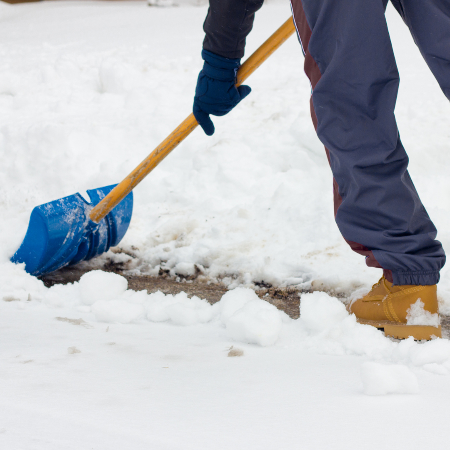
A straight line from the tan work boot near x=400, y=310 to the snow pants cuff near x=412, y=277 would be 0.3ft long.
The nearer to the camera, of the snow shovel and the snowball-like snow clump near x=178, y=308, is the snowball-like snow clump.
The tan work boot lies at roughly 5.2ft from the camera.
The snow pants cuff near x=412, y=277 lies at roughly 5.1ft from the camera.
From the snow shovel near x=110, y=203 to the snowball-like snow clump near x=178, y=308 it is 2.0ft.
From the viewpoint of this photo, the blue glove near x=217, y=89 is 6.4ft away.
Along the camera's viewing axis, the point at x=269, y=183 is 8.7ft out.
